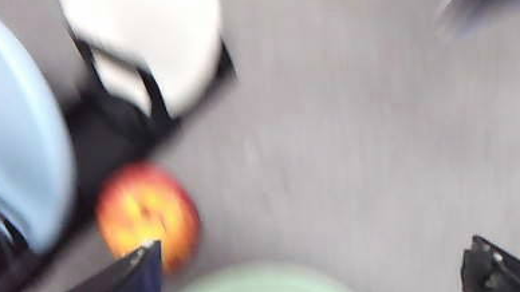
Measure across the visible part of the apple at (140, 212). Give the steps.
Physical span: about 7.7 cm
Endpoints: (100, 199), (200, 232)
Apparent span = sqrt((200 - 100)^2 + (232 - 199)^2) = 105 px
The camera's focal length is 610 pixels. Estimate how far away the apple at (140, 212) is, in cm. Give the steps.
Depth = focal length * physical span / apparent span = 610 * 7.7 / 105 = 44.7 cm
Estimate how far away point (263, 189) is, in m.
0.497
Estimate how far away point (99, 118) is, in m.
0.559
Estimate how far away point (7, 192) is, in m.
0.499
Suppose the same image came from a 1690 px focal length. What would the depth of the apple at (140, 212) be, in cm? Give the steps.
Depth = focal length * physical span / apparent span = 1690 * 7.7 / 105 = 123.9 cm
